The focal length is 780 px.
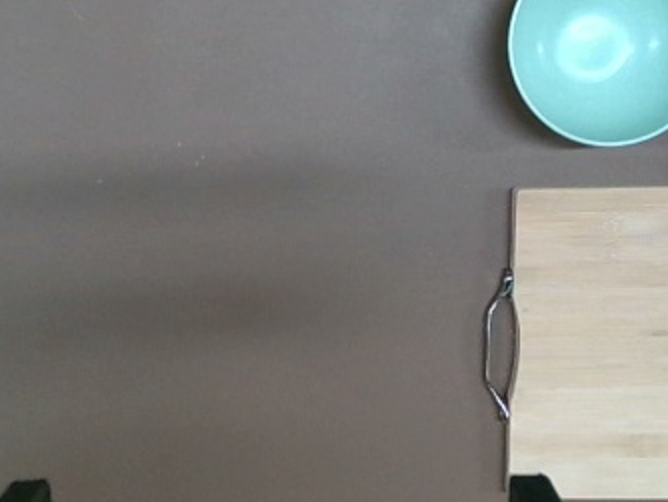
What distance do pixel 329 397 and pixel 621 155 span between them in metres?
0.276

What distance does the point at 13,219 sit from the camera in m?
0.569

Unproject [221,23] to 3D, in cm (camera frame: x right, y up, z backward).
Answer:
(-7.9, 16.0, -53.3)

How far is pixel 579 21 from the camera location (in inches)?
20.26

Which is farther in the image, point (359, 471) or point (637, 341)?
point (359, 471)

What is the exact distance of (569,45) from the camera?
0.519 metres

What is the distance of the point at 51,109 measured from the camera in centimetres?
55.1

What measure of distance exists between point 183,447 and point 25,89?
0.291 metres

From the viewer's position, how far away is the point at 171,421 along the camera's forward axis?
596mm

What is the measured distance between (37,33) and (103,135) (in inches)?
3.35

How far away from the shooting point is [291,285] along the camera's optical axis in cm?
57.1

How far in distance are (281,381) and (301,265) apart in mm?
90

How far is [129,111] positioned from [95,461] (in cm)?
27.1

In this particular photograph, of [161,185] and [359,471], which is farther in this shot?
[359,471]

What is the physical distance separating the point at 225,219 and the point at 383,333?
0.143m

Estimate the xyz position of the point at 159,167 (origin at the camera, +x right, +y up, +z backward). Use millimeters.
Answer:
(-126, 61, -556)

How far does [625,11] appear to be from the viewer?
50.9cm

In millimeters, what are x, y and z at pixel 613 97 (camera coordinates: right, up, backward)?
(189, 104, -517)

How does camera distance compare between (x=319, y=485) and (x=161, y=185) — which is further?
(x=319, y=485)

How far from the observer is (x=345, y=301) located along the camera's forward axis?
22.52 inches

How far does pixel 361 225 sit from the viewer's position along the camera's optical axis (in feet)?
1.837
